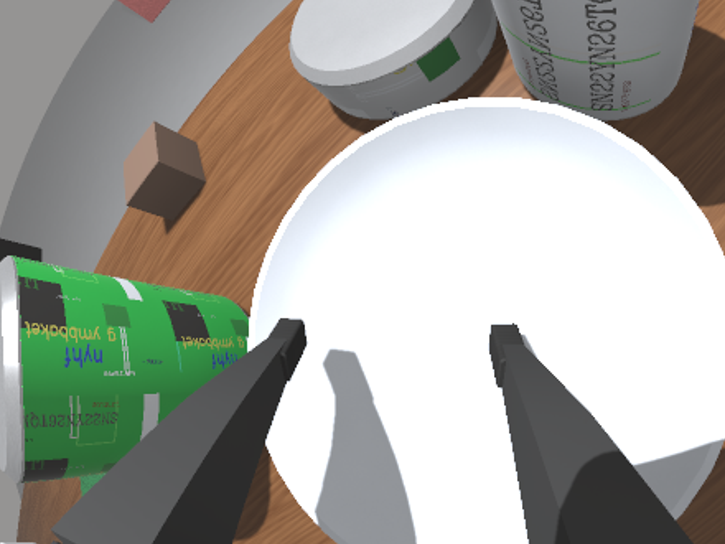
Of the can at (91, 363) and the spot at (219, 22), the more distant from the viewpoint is the spot at (219, 22).
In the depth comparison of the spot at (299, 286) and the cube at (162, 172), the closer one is the spot at (299, 286).
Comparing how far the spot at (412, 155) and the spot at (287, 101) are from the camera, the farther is the spot at (287, 101).
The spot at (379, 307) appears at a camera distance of 14 cm.
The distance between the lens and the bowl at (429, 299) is 14 cm.
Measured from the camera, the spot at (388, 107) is 15 cm away.
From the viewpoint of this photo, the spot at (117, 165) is 170 cm away.
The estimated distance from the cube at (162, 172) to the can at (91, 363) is 12 cm.
